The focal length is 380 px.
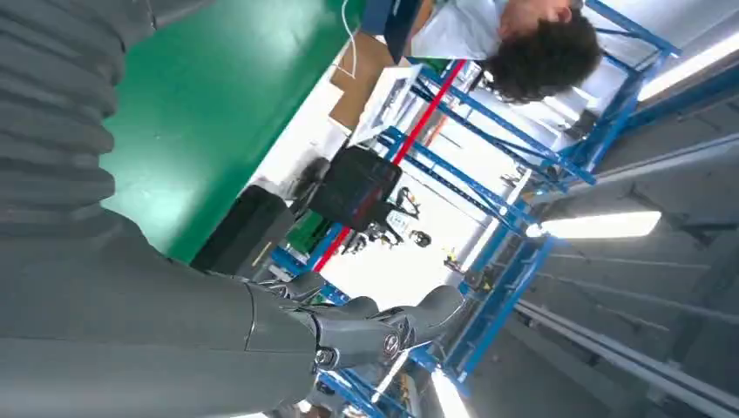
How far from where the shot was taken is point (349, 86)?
88.2 cm

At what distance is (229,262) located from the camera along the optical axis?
2.752 ft

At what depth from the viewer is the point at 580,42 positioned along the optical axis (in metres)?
0.77
